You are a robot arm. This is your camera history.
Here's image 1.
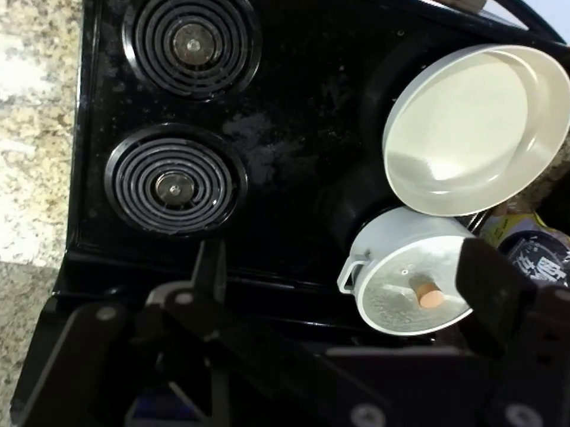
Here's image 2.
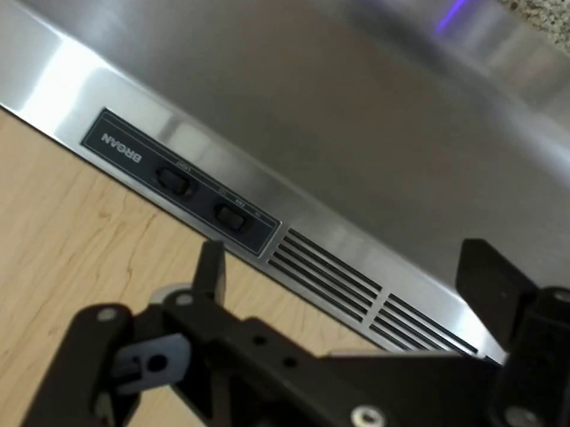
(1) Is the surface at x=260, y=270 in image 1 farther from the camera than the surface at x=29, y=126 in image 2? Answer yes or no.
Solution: yes
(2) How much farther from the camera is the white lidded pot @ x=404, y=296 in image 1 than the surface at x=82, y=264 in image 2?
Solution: 20.1 in
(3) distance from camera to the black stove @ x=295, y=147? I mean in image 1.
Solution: 28.3 in
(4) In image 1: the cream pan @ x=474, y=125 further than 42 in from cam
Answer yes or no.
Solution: no
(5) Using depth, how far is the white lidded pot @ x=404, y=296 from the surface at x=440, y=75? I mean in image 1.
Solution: 15.1 in
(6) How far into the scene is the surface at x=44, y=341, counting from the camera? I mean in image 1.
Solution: 23.9 in
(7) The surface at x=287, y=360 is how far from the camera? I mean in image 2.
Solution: 3.4 in
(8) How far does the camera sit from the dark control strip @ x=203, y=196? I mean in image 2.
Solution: 11.7 in
